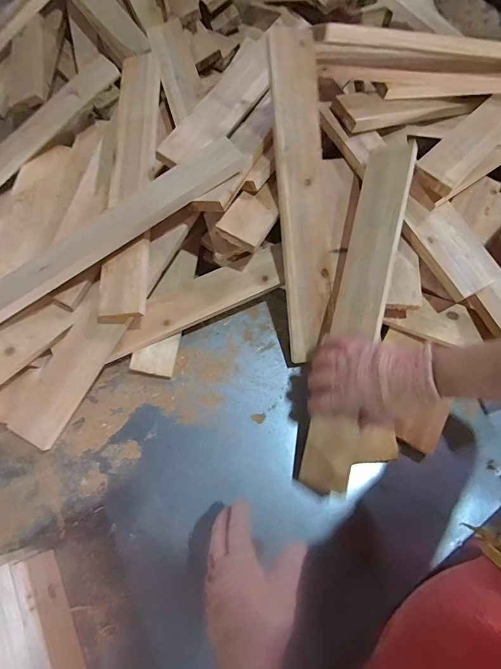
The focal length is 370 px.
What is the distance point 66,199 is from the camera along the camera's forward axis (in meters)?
0.681

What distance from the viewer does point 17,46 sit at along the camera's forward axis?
2.765 ft

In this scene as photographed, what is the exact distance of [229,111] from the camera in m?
0.653

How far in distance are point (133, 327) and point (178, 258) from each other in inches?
5.98

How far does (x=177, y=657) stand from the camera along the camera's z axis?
482mm

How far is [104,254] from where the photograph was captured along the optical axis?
0.572 m

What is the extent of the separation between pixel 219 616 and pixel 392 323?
461 millimetres

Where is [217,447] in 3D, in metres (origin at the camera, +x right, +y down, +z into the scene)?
(-0.053, 0.179, 0.591)

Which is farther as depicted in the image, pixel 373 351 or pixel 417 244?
pixel 417 244

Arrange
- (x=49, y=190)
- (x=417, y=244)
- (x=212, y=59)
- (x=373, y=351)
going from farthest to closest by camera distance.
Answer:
1. (x=212, y=59)
2. (x=49, y=190)
3. (x=417, y=244)
4. (x=373, y=351)

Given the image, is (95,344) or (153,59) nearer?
(95,344)

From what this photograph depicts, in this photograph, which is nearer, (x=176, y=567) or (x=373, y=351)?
(x=373, y=351)

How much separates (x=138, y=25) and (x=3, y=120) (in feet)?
1.231

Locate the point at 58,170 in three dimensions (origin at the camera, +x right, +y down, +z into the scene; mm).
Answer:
(-364, -311, 703)

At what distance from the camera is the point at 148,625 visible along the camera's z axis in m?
0.496

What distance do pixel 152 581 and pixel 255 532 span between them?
0.156 metres

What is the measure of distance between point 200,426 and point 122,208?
1.223ft

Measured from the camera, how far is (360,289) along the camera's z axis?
547 mm

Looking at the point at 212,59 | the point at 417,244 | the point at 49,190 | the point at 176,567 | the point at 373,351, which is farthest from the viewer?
the point at 212,59

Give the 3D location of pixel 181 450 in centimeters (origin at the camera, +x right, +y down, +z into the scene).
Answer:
(-10.9, 18.4, 58.5)

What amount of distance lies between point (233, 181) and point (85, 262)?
255 mm

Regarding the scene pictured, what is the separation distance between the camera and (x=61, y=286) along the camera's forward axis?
0.573 meters

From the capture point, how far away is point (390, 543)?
1.765 feet
